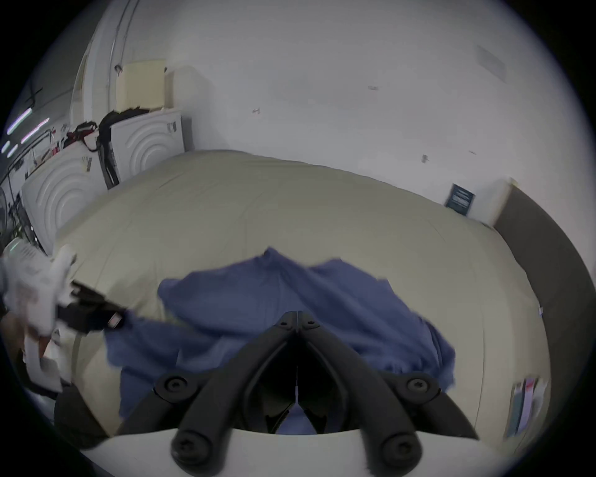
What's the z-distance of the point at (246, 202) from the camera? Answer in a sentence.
Seen from the camera, the point at (246, 202) lies at a depth of 46.6 cm.

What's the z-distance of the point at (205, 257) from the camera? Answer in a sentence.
Seen from the camera, the point at (205, 257) lies at a depth of 30.0 cm.

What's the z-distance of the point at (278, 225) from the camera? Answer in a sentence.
Seen from the camera, the point at (278, 225) lies at a depth of 39.9 cm.

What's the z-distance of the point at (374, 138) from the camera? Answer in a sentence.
Seen from the camera, the point at (374, 138) lies at a depth of 75.0 cm.

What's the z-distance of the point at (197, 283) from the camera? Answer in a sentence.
Seen from the camera, the point at (197, 283) lies at a depth of 24.0 cm.

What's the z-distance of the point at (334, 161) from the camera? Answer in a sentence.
Seen from the camera, the point at (334, 161) lies at a depth of 89.5 cm.

